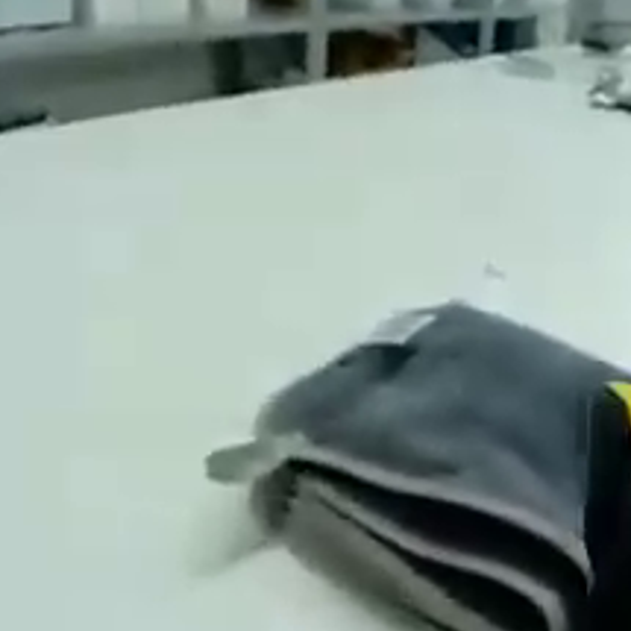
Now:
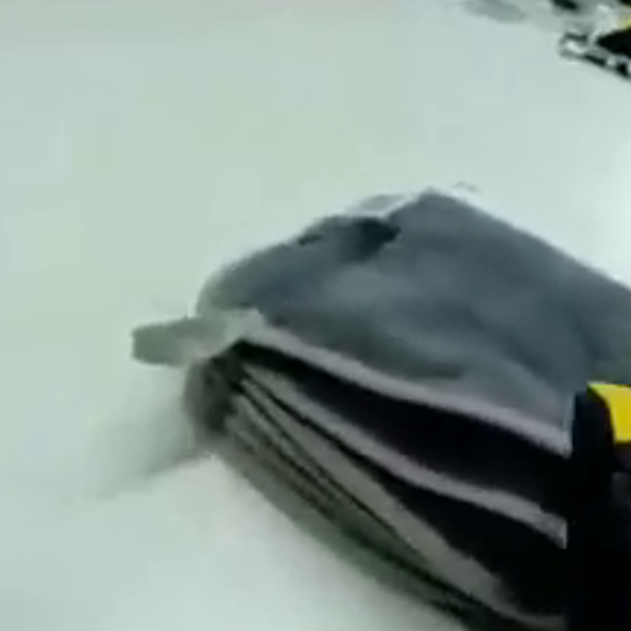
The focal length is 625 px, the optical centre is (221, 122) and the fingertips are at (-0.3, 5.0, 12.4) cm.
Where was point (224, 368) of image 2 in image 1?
[281, 481]
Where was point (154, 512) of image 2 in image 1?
[231, 601]
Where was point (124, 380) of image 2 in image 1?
[199, 497]
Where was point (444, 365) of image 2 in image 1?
[449, 463]
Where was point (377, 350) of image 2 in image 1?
[398, 456]
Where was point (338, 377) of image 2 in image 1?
[370, 482]
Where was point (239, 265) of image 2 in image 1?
[287, 391]
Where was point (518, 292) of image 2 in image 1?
[515, 387]
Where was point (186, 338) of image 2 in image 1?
[250, 459]
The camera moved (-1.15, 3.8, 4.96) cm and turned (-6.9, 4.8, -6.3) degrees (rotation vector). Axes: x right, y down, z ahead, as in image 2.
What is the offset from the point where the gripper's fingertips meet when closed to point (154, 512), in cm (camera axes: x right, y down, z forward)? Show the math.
Same point in image 1: (231, 601)
Lens distortion: too large to triangulate
Estimated depth ≈ 17.1 cm
Right of the camera ≈ -2.2 cm
Down from the camera ≈ 12.5 cm
From the fingertips = (right, down, depth) - fingertips = (-2.2, 12.5, 17.1) - (-0.3, 5.0, 12.4) = (-1.9, 7.5, 4.7) cm
Between the fingers? no
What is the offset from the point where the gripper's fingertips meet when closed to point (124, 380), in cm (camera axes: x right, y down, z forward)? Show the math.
Same point in image 1: (199, 497)
Lens distortion: too large to triangulate
Estimated depth ≈ 22.5 cm
Right of the camera ≈ -3.8 cm
Down from the camera ≈ 10.0 cm
From the fingertips = (right, down, depth) - fingertips = (-3.8, 10.0, 22.5) - (-0.3, 5.0, 12.4) = (-3.5, 5.0, 10.1) cm
Between the fingers? no
